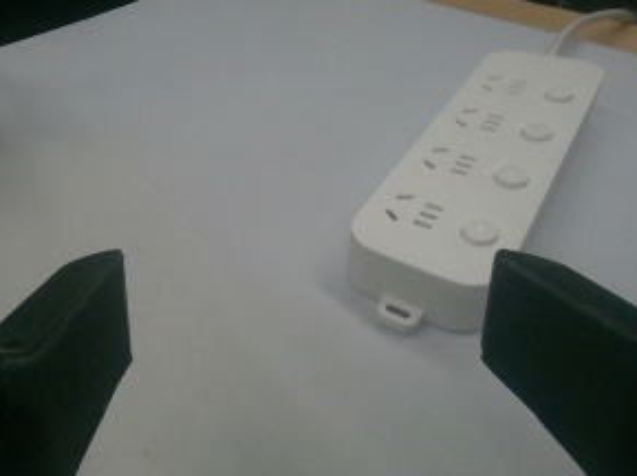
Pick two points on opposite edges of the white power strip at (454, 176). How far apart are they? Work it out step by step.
Physical size ≈ 6.7 cm
Opposite edges: (408, 152), (535, 219)
Apparent size = sqrt((535 - 408)^2 + (219 - 152)^2) = 144 px
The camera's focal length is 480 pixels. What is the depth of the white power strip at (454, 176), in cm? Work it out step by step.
Depth = focal length * physical size / apparent size = 480 * 6.7 / 144 = 22.3 cm
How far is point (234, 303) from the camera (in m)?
0.228
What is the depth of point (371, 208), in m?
0.217
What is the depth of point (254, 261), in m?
0.246
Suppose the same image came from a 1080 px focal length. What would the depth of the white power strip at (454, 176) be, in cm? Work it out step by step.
Depth = focal length * physical size / apparent size = 1080 * 6.7 / 144 = 50.2 cm
